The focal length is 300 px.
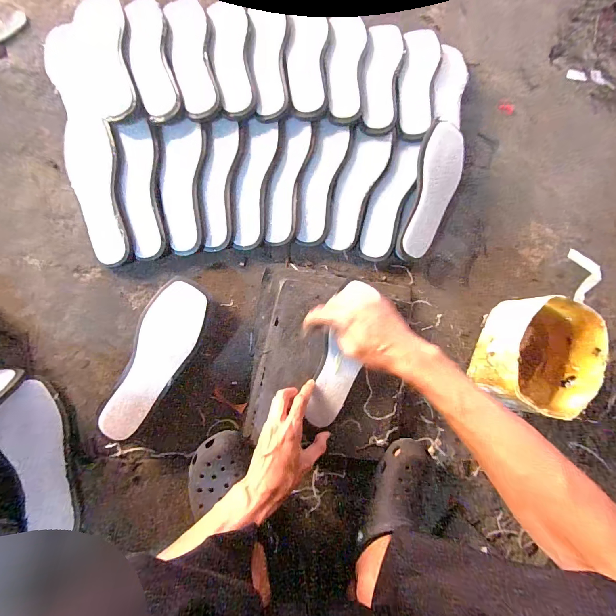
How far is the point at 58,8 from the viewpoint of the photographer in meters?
0.578

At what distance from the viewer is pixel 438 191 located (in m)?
0.554

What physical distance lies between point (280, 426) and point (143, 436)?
24.5 cm

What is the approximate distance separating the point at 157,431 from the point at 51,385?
182 millimetres

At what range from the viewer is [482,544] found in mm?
518

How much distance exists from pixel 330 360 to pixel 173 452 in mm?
301

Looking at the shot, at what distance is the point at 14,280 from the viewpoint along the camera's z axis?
1.649 ft

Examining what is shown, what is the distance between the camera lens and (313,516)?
0.487 metres

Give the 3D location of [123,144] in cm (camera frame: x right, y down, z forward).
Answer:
(-30.9, -27.4, 51.0)

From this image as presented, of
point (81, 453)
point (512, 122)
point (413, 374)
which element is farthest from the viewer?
point (512, 122)

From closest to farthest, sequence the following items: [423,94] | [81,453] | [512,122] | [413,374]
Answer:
[413,374] < [81,453] < [423,94] < [512,122]

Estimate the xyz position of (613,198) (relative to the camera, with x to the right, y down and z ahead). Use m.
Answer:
(0.642, -0.231, 0.640)

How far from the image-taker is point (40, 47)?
56.4 centimetres

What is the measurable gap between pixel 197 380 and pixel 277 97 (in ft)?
1.679

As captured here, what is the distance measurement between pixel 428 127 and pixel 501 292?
0.340 m

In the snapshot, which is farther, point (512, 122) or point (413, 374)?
point (512, 122)

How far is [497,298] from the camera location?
60.0cm

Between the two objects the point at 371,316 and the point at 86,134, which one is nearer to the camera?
the point at 371,316

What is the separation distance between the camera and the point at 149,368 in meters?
0.462

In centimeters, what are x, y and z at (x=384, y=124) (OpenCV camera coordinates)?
(14.0, -33.7, 55.9)

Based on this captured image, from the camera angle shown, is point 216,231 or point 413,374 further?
point 216,231

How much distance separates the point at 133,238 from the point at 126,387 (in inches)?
9.80

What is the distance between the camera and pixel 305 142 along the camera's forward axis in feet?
1.782
